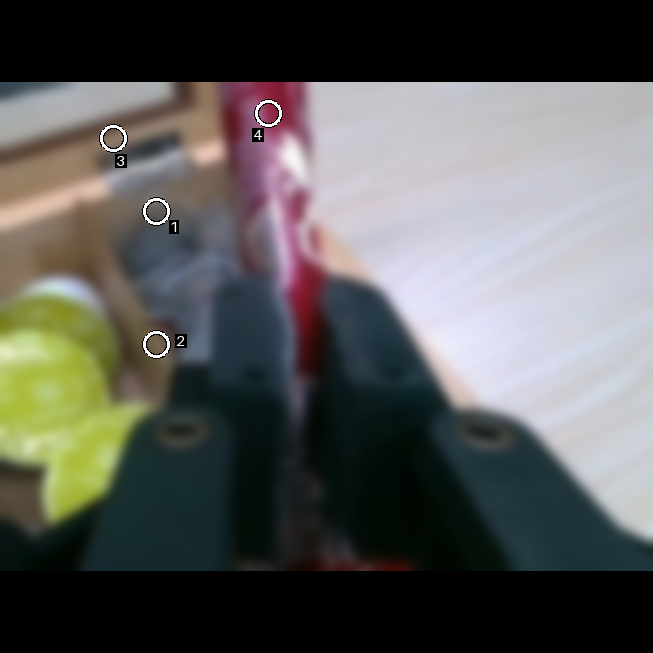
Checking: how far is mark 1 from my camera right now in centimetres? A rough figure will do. About 27 centimeters
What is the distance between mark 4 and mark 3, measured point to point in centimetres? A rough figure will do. About 17 centimeters
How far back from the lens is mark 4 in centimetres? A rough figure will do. About 11 centimeters
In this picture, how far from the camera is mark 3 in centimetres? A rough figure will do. About 26 centimeters
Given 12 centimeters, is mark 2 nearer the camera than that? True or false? False
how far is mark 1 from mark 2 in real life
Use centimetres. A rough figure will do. About 8 centimeters
